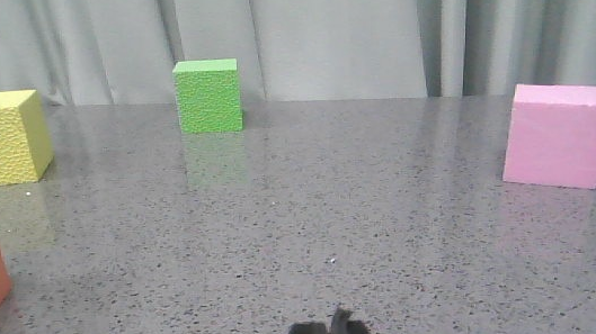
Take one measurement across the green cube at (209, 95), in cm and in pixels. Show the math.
Physical span ≈ 6.1 cm
Opposite edges: (176, 98), (240, 94)
Span in the image = √((240 − 176)² + (98 − 94)²) = 64 px
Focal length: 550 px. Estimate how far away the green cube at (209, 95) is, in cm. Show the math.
Depth = focal length × physical span / span in the image = 550 × 6.1 / 64 = 52.4 cm
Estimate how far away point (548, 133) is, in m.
0.385
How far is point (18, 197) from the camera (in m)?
0.412
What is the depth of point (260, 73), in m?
0.664
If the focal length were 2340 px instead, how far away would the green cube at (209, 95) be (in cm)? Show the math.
Depth = focal length × physical span / span in the image = 2340 × 6.1 / 64 = 223.0 cm
